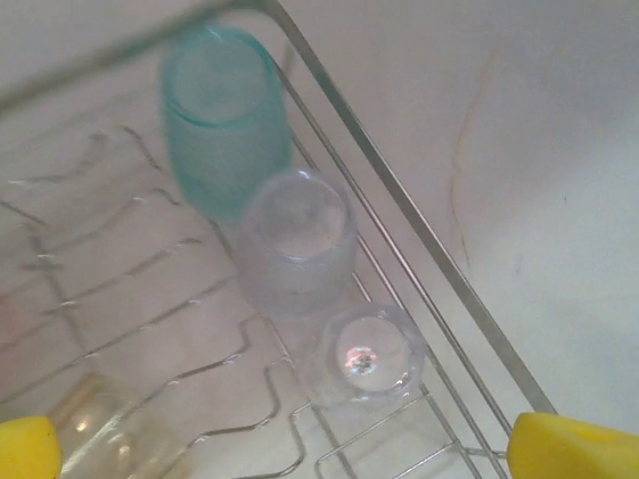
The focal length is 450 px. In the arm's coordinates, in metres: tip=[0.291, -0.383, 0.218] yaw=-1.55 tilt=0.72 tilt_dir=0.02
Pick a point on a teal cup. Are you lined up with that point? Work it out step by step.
Teal cup: pixel (223, 120)
Going straight down, the gripper lands at: (283, 410)
Offset right in the picture ≈ -0.024 m
Offset up in the picture ≈ 0.126 m
Picture right, in the arm's axes = (cos(yaw), sin(yaw)) = (cos(-1.55), sin(-1.55)) = (0.021, -1.000)
Picture up, in the arm's axes = (-sin(yaw), cos(yaw)) = (1.000, 0.021)
Move = offset right × picture right + offset up × picture up = -0.024 × (0.021, -1.000) + 0.126 × (1.000, 0.021) = (0.125, 0.027) m
Target = tip + move = (0.291, -0.383) + (0.125, 0.027) = (0.416, -0.356) m
Distance to move = √(0.125² + 0.027²) = 0.128 m
Lined up (within 0.02 m)? 0.128 ≥ 0.02, so no
